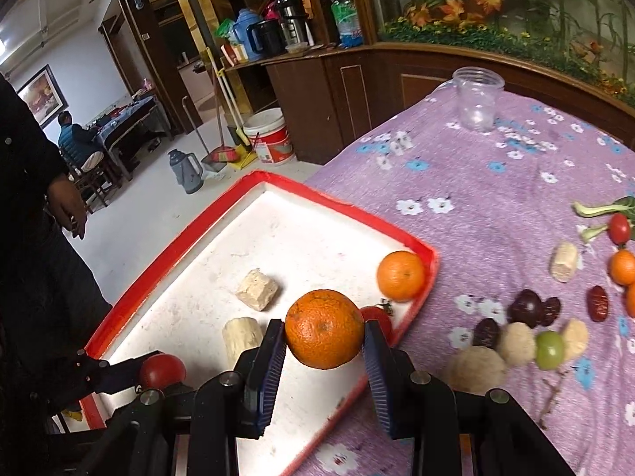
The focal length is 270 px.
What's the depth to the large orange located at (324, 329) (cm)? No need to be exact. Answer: 11 cm.
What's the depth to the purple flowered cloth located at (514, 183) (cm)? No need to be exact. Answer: 25 cm.
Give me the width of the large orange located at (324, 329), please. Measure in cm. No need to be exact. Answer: 3 cm.
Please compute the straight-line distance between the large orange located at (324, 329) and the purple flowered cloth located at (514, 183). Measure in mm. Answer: 282 mm.
